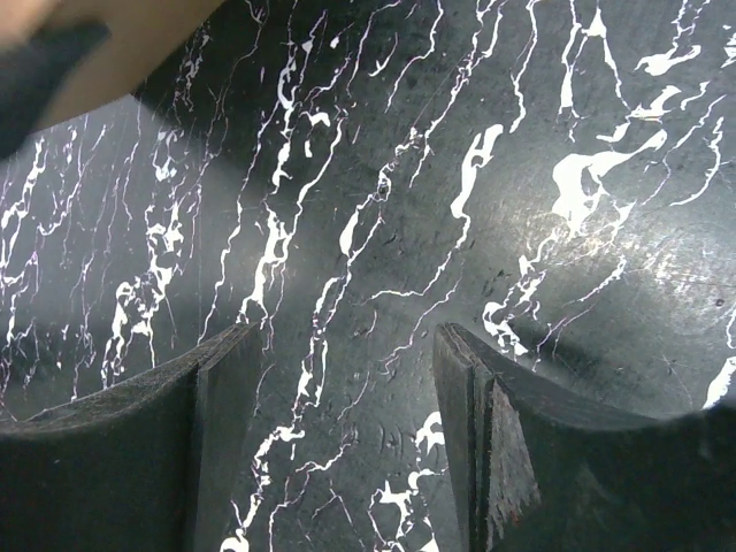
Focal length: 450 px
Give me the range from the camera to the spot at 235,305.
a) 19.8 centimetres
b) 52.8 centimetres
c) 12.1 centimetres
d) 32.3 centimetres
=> d)
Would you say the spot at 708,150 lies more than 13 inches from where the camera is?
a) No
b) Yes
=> a)
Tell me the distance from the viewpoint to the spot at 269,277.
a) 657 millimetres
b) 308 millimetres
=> b)
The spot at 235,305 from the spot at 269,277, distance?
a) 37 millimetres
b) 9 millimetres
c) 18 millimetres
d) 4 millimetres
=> a)
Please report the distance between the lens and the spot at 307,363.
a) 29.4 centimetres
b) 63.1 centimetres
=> a)
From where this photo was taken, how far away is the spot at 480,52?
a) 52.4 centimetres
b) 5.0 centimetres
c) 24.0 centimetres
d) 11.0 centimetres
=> c)
